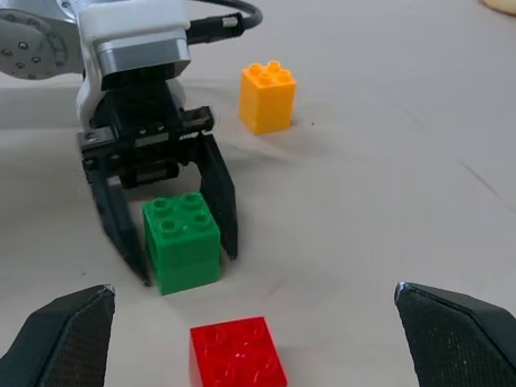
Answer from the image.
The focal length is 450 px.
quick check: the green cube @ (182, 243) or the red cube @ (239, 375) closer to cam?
The red cube is closest.
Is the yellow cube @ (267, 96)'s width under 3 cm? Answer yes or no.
No
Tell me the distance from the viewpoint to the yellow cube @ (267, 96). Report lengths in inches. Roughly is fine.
Its depth is about 13 in.
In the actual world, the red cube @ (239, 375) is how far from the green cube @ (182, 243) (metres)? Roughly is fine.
That's roughly 0.08 m.
